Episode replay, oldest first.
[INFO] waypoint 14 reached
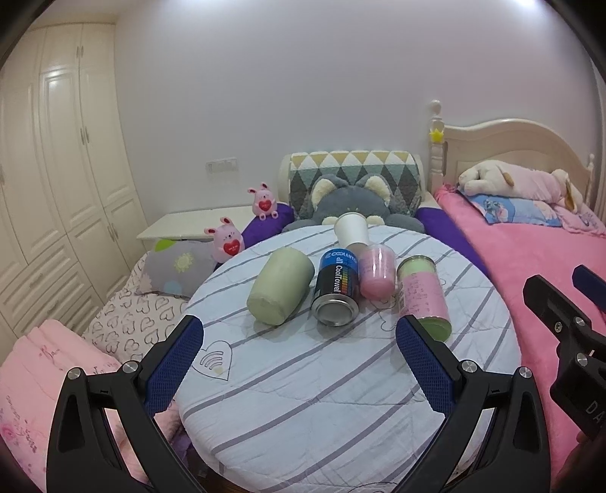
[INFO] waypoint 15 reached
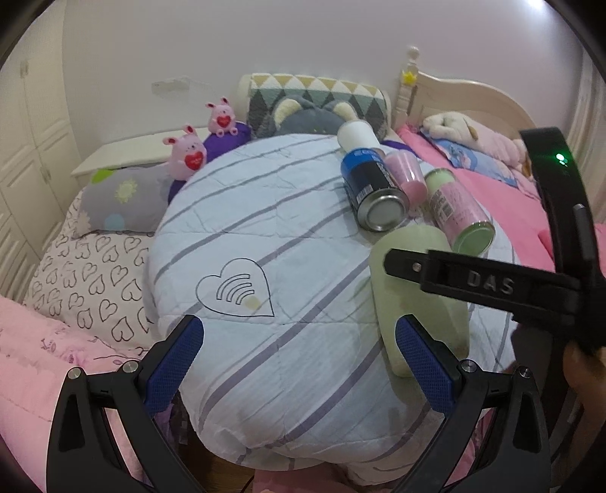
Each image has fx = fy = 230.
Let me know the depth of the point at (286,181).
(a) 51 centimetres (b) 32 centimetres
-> (b) 32 centimetres
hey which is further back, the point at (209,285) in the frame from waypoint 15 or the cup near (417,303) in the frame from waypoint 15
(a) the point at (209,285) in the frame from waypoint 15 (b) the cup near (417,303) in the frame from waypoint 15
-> (a) the point at (209,285) in the frame from waypoint 15
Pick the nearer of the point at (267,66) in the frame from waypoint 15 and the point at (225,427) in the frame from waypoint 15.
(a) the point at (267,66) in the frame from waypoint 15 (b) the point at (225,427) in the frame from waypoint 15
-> (b) the point at (225,427) in the frame from waypoint 15
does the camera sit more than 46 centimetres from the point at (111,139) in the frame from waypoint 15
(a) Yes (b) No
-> (a) Yes
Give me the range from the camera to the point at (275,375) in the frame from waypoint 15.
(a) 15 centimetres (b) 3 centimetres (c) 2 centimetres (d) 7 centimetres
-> (a) 15 centimetres
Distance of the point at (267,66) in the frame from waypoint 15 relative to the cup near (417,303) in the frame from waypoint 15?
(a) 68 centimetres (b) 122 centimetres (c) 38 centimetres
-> (b) 122 centimetres
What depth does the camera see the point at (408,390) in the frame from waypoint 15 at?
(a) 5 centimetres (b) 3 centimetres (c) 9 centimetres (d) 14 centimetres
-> (d) 14 centimetres
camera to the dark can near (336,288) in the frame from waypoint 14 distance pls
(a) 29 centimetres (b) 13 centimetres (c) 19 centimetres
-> (a) 29 centimetres
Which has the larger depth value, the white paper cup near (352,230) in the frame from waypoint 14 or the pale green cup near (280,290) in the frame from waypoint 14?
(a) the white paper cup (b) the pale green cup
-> (a) the white paper cup
